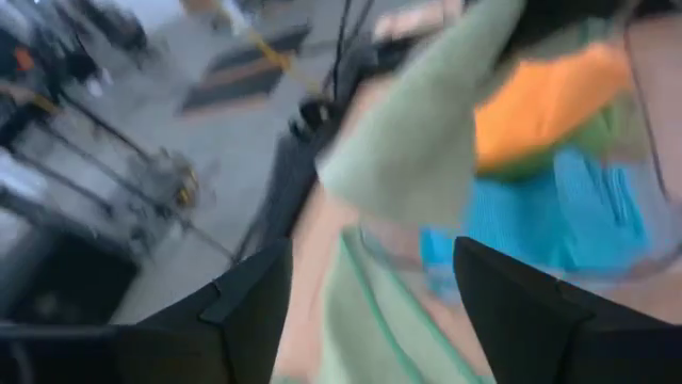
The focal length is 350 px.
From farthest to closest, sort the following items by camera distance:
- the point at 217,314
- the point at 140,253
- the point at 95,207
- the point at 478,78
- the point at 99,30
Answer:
the point at 99,30
the point at 95,207
the point at 140,253
the point at 478,78
the point at 217,314

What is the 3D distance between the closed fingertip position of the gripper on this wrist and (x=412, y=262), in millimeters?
220

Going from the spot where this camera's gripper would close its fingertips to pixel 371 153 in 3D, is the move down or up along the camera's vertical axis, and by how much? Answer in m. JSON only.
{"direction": "up", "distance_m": 0.040}

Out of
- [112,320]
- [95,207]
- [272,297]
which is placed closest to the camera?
[272,297]

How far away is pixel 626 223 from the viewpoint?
20.6 centimetres

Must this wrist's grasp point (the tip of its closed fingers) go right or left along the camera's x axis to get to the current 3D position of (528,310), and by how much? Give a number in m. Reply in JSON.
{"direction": "right", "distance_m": 0.028}

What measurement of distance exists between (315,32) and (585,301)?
315.5 cm

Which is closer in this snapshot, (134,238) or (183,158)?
(134,238)

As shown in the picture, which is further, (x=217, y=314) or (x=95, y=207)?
(x=95, y=207)

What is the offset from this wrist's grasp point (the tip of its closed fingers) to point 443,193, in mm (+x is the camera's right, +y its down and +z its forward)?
(45, -20, 82)

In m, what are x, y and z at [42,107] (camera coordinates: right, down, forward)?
(-1.912, -0.556, 2.159)

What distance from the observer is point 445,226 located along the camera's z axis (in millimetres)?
201

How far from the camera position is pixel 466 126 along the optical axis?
18.1 centimetres

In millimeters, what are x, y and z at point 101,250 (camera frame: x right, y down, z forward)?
(-1397, 317, 1969)

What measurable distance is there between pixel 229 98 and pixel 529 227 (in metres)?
3.07

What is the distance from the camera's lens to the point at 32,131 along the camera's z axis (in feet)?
7.10

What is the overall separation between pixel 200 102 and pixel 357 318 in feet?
11.20

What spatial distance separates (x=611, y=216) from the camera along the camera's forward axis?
0.694 ft

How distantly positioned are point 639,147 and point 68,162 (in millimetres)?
3576

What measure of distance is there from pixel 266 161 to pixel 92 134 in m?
1.97

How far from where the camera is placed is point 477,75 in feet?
0.53

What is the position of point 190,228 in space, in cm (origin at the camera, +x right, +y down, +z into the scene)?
(-95.4, 20.9, 213.2)

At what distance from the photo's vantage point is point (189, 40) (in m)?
4.81

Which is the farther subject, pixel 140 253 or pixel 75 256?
pixel 140 253

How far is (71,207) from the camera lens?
8.215 ft

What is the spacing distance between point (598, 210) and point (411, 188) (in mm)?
132

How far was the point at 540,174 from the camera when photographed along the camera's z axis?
27.4 centimetres
